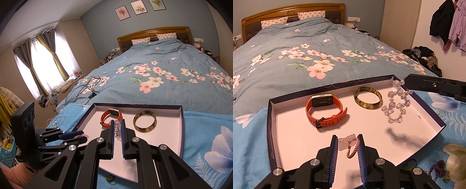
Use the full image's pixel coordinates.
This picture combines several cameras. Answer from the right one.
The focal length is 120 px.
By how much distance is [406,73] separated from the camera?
598 millimetres

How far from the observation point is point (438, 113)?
0.25 metres

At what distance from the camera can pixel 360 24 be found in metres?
2.16

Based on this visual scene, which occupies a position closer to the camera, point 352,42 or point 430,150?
point 430,150

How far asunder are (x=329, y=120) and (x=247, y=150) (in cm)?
15.3

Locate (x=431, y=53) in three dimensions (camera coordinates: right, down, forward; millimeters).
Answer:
(1117, -602, 1361)

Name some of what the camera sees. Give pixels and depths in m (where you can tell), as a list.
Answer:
- blue towel (233,150)
- pink braided cord (352,148)
- orange watch (325,110): 0.228 m
- bed (297,62): 0.473 m
- clear bead bracelet (395,106)
- mottled bangle (368,100)

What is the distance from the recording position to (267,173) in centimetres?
11.7

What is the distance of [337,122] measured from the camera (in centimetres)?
20.6

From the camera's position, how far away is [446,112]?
10.39 inches

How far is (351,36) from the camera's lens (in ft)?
3.86

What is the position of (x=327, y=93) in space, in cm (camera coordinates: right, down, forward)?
(-4.4, -0.3, 24.7)

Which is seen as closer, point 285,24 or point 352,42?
point 352,42

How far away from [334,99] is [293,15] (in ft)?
6.62

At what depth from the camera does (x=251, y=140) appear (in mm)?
149

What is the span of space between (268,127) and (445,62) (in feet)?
6.09

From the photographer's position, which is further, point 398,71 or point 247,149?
point 398,71

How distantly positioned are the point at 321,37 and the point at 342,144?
3.813 ft
